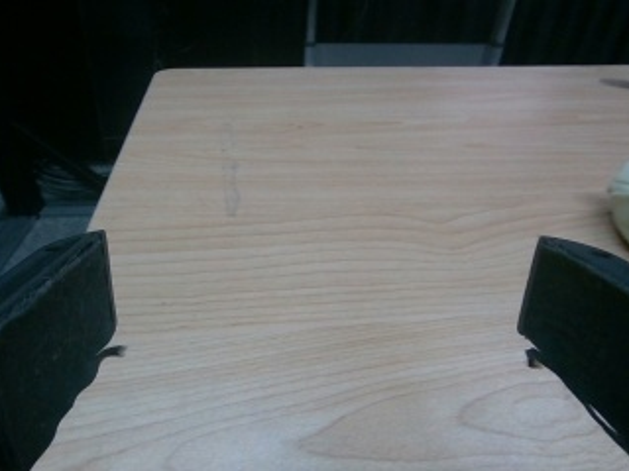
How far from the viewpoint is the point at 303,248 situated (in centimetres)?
22.7

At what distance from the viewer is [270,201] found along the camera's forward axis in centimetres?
26.6

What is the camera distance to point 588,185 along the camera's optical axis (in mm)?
310

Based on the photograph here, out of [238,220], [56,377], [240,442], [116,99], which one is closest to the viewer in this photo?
[56,377]

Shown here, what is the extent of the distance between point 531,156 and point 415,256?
18.0 cm

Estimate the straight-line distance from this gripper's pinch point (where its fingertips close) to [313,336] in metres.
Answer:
0.07

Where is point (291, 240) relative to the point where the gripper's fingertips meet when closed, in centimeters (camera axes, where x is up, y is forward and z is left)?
(0.5, 11.9, 1.2)

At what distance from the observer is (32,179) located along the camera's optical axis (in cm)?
102.1

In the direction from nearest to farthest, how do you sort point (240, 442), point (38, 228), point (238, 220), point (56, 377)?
point (56, 377) → point (240, 442) → point (238, 220) → point (38, 228)

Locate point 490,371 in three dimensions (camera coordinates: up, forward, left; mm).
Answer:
(-53, 170, -67)

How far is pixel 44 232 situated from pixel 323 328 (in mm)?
1061

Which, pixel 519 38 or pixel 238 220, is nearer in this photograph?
pixel 238 220

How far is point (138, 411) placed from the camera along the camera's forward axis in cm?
14.3

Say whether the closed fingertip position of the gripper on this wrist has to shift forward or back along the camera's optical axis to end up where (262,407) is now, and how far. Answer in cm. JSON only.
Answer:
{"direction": "forward", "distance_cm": 3.5}

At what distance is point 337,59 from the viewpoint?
1339 millimetres

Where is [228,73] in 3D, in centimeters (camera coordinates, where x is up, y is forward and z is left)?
(19.9, 51.7, 10.5)

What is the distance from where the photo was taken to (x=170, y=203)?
0.843 ft

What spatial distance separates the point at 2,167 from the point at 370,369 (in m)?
1.12

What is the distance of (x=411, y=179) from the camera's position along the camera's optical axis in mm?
300

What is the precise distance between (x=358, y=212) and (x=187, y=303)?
119 mm

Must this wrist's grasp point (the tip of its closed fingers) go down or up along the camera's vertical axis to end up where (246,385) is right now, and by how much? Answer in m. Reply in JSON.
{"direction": "down", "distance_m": 0.048}

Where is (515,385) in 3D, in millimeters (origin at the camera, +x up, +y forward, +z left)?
(-56, 166, -75)

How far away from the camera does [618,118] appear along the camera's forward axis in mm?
435

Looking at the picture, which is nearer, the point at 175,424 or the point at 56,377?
the point at 56,377

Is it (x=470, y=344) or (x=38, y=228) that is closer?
(x=470, y=344)

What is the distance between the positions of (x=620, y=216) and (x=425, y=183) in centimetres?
10.8

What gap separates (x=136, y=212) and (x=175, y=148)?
95mm
